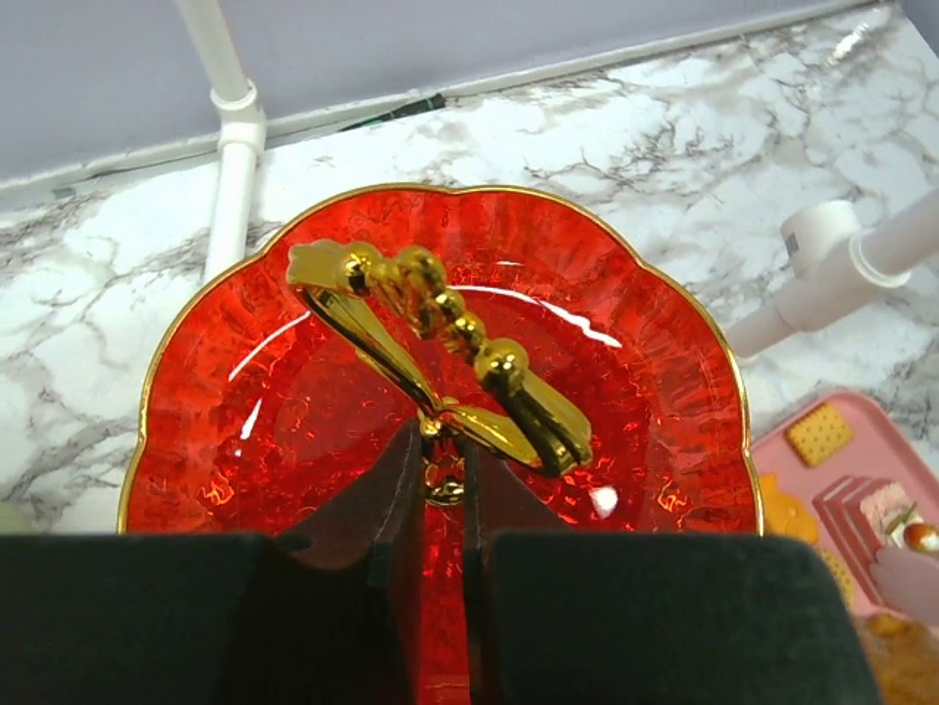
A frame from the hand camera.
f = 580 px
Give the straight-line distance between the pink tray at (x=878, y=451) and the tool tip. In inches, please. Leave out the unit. 16.9
